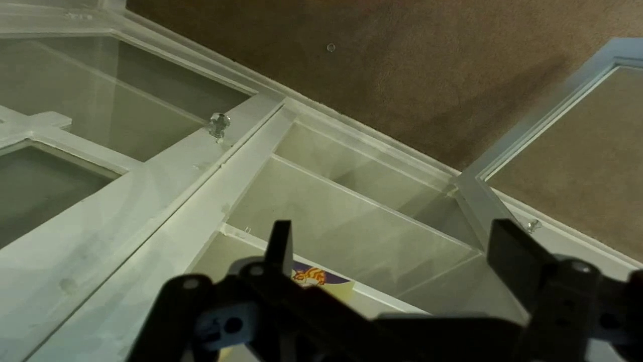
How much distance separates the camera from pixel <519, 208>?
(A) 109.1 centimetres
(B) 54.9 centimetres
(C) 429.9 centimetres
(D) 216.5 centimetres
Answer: A
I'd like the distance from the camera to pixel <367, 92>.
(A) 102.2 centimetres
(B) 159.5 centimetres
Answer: A
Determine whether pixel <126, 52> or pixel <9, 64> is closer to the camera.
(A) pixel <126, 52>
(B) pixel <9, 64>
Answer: B
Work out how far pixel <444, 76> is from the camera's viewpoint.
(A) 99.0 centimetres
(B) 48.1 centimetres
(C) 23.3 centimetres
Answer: A
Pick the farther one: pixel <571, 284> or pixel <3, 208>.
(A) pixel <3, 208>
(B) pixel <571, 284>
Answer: A
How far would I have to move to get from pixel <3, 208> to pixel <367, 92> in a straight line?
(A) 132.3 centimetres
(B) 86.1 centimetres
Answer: B
